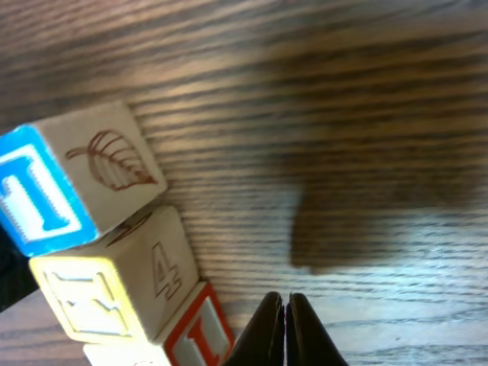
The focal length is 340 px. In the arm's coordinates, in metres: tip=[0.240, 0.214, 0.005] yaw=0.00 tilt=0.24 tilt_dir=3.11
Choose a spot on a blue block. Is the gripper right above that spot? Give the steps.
Blue block: pixel (13, 168)
Going straight down, the gripper lands at: (294, 276)
Gap right in the image ≈ -0.063 m
Gap up in the image ≈ 0.042 m
Image right, in the arm's axes = (cos(yaw), sin(yaw)) = (cos(0.00), sin(0.00)) = (1.000, 0.000)
Image up, in the arm's axes = (-sin(yaw), cos(yaw)) = (0.000, 1.000)
Move = gap right × image right + gap up × image up = -0.063 × (1.000, 0.000) + 0.042 × (0.000, 1.000) = (-0.063, 0.042) m
New position = tip + move = (0.240, 0.214) + (-0.063, 0.042) = (0.177, 0.256) m
Distance to move = √((-0.063)² + 0.042²) = 0.076 m
Lined up (within 0.02 m)? 0.076 ≥ 0.02, so no
